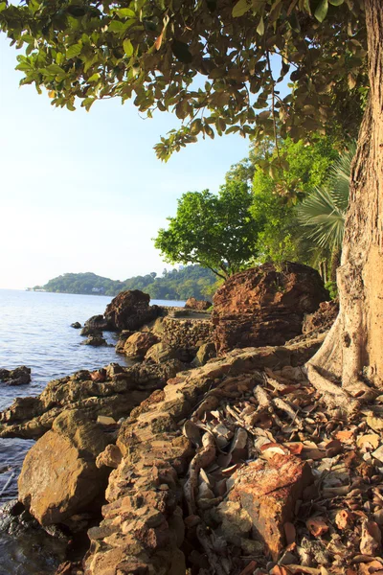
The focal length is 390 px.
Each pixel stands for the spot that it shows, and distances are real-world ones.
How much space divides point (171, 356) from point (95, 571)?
13.9m

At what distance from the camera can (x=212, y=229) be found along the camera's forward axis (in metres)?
26.5

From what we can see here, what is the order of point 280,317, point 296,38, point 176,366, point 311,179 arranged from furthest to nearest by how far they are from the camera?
1. point 311,179
2. point 280,317
3. point 176,366
4. point 296,38

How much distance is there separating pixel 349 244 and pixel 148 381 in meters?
4.24

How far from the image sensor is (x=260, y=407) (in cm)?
386

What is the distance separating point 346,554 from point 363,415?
1.55 metres

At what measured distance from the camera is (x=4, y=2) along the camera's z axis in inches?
152

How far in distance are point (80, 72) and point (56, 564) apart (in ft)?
16.6

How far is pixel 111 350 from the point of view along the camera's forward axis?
80.1 feet

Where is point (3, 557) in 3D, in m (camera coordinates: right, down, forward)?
(-1.95, 2.79, 4.05)

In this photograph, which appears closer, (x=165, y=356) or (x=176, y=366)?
(x=176, y=366)

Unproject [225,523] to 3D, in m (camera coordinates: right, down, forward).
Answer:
(0.23, 1.59, 2.64)

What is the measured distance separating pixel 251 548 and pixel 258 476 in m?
0.45

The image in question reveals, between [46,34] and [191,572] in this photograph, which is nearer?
[191,572]

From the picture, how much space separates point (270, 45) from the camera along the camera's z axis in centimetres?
419

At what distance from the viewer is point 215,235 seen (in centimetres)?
2659

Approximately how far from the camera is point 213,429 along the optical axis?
12.0 ft

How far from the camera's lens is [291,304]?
1219 cm

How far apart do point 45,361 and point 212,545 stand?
60.5 feet

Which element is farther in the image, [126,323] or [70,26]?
[126,323]

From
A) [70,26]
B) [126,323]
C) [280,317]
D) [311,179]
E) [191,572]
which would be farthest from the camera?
[126,323]

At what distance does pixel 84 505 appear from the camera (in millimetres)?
4117

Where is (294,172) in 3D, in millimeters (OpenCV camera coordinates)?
(6460, -7242, 24531)
